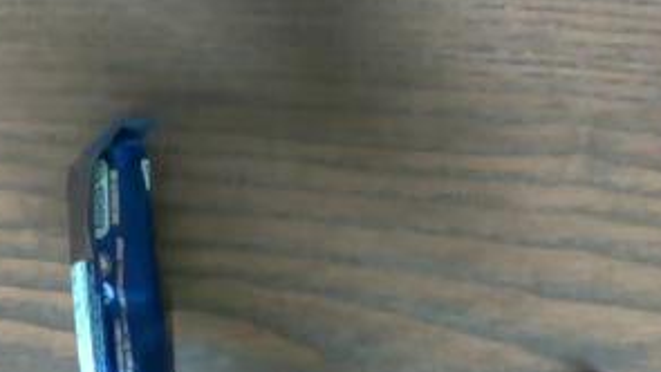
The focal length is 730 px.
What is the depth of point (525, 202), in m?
0.246
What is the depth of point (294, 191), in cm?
24.9
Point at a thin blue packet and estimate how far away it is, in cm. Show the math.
Location: (122, 321)
Edge pixels: (79, 350), (168, 341)
Span in pixels = sqrt((168 - 79)^2 + (350 - 341)^2) = 89 px
Physical span ≈ 2.7 cm
Distance from the camera = focal length * physical span / span in pixels = 730 * 2.7 / 89 = 22.1 cm
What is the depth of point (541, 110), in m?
0.254
